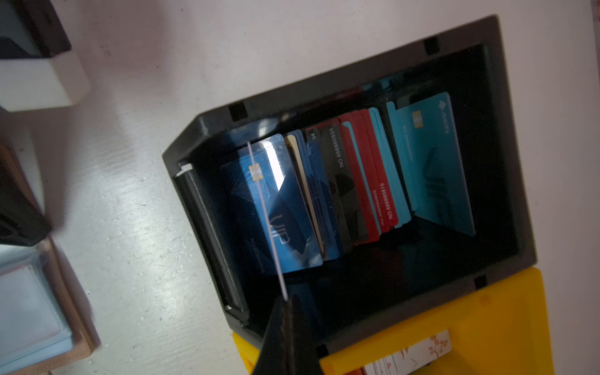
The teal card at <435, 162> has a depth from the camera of 14 cm.
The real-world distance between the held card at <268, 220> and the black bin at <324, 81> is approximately 9 cm.
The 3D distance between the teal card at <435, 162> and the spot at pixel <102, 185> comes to 24 cm.
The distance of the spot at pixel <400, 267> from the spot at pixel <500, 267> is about 5 cm.
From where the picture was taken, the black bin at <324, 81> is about 9 cm away.
